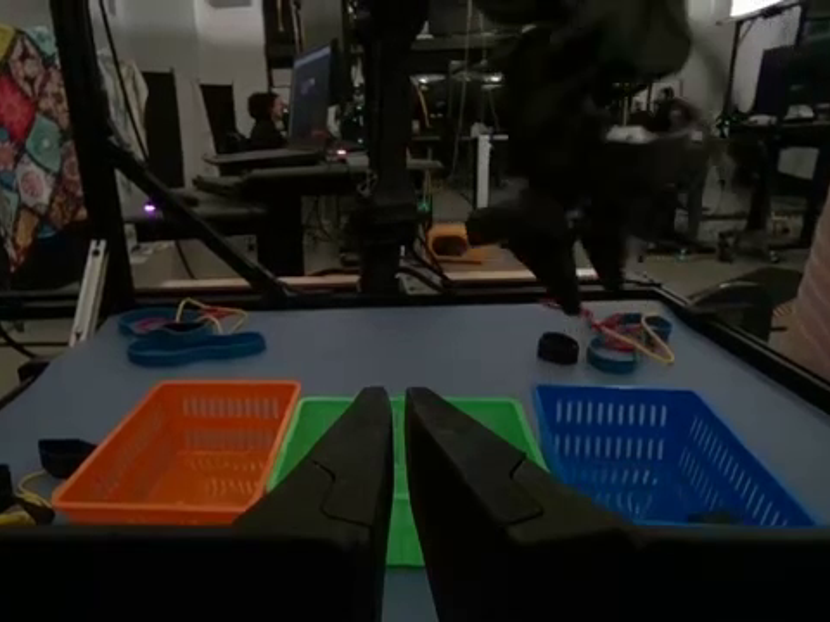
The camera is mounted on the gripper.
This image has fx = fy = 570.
Am I supposed to move up or down in my camera frame to point at the orange basket at pixel x=175, y=472?
(1) up
(2) down
2
which closer to fingertip, the green basket at pixel x=498, y=413 or the blue basket at pixel x=640, y=446
(1) the green basket
(2) the blue basket
1
Along the gripper's axis, how far is the orange basket at pixel x=175, y=472 ahead of the jaws?
(1) 24.9 cm
(2) 45.5 cm
1
Determine the left-right offset of the orange basket at pixel x=175, y=472 from the fingertips.
(1) left by 13.7 cm
(2) right by 13.7 cm
1
